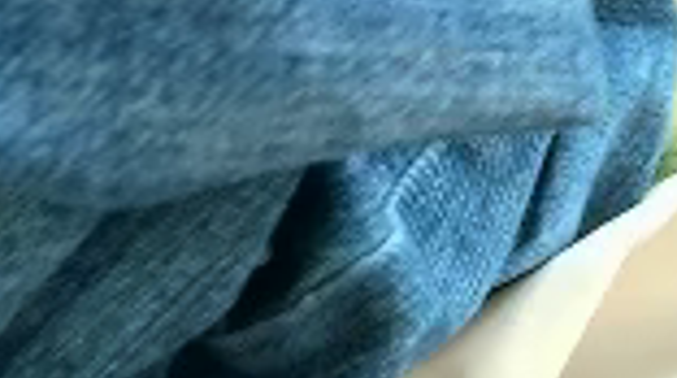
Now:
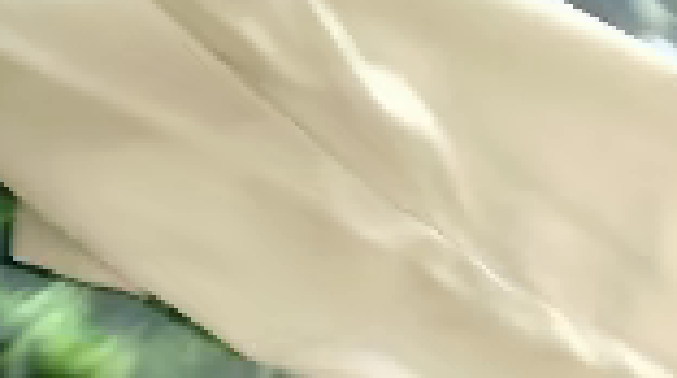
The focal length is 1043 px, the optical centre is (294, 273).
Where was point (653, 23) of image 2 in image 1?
out of view
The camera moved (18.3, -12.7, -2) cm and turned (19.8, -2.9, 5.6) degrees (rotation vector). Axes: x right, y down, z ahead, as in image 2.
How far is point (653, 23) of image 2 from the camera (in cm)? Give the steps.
Same point in image 1: out of view, so can't triangulate
Depth ~ 43.0 cm
